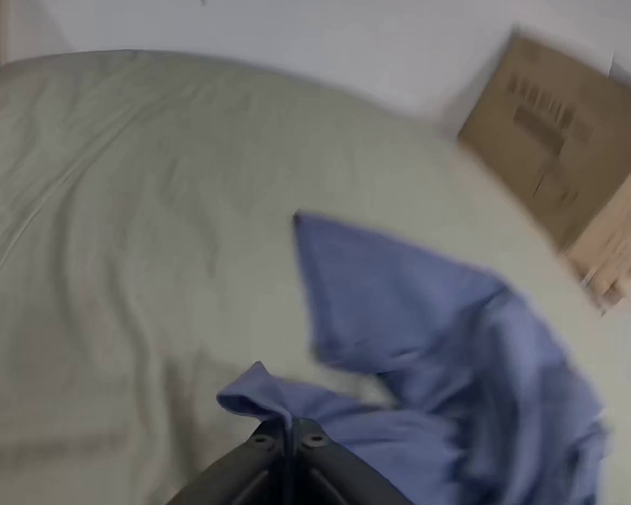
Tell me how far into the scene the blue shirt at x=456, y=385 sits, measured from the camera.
0.186 metres
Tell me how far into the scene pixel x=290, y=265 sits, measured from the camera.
0.231 metres
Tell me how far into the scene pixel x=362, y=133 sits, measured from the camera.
0.589 metres
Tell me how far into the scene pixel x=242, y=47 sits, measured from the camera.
0.722 metres
